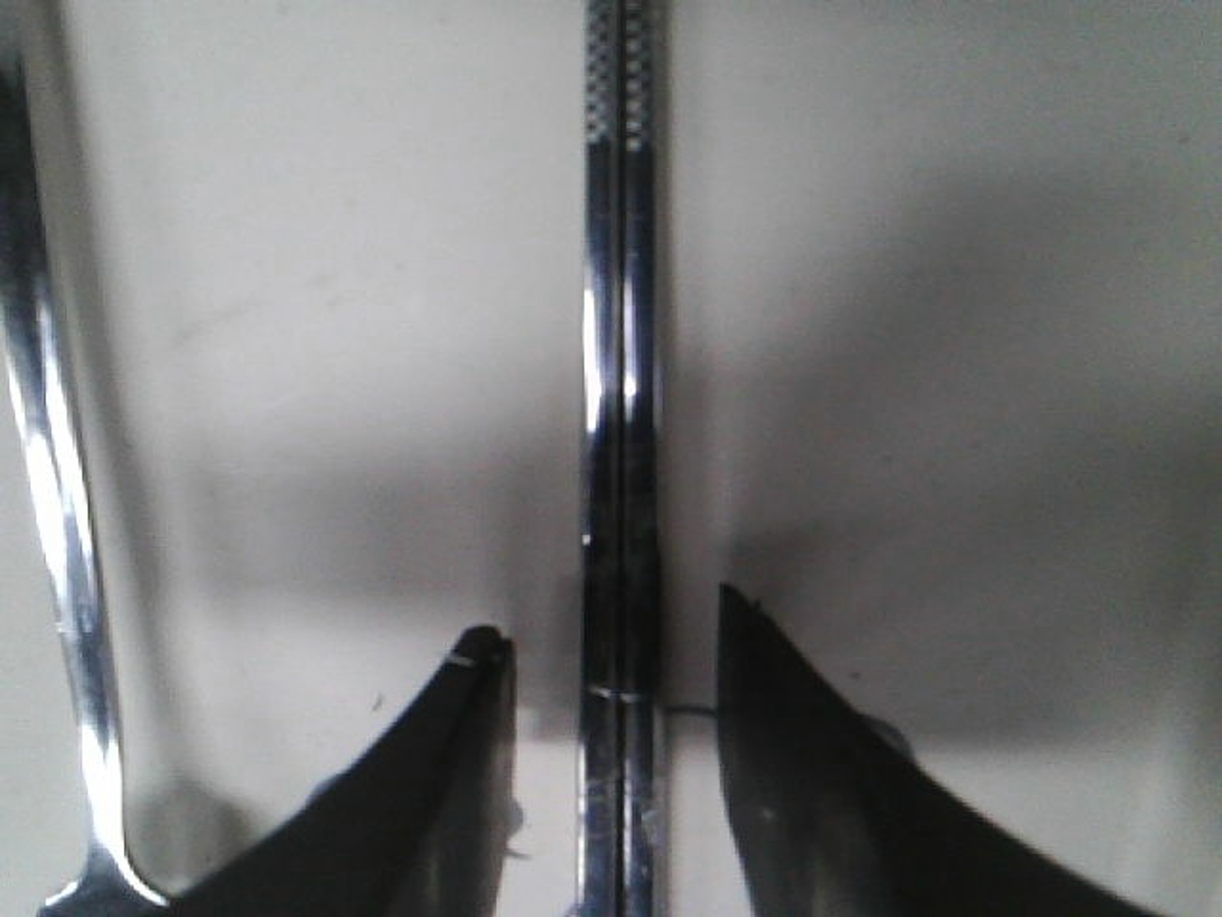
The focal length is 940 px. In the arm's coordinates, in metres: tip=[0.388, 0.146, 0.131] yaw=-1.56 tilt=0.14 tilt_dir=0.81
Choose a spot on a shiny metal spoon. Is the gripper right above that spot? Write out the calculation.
Shiny metal spoon: pixel (107, 889)
Going straight down, the gripper lands at: (637, 646)
Offset right in the picture ~ -0.070 m
Offset up in the picture ~ -0.029 m
Picture right, in the arm's axes = (cos(yaw), sin(yaw)) = (cos(-1.56), sin(-1.56)) = (0.011, -1.000)
Picture up, in the arm's axes = (-sin(yaw), cos(yaw)) = (1.000, 0.011)
Move = offset right * picture right + offset up * picture up = -0.070 * (0.011, -1.000) + (-0.029) * (1.000, 0.011) = (-0.030, 0.070) m
Goal = tip + move = (0.388, 0.146) + (-0.030, 0.070) = (0.358, 0.216) m
Distance to move = sqrt((-0.030)**2 + 0.070**2) = 0.076 m
Lined up (within 0.02 m)? 0.076 >= 0.02, so no
